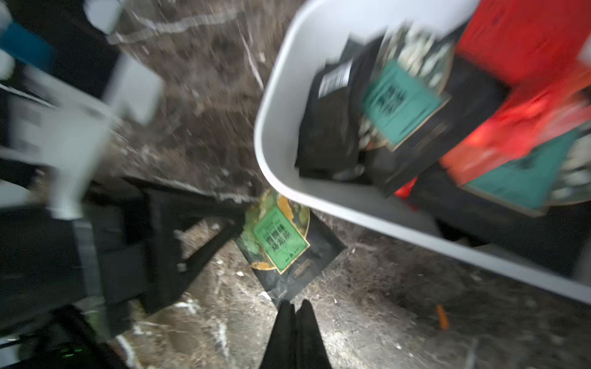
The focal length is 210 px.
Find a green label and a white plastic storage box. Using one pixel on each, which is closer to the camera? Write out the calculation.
Green label: pixel (284, 244), depth ≈ 19.3 cm
White plastic storage box: pixel (325, 22), depth ≈ 16.9 cm
Depths: 16.9 < 19.3
Answer: white plastic storage box
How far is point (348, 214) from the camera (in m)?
0.122
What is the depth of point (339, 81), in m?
0.166
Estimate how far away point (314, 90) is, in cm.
18.7
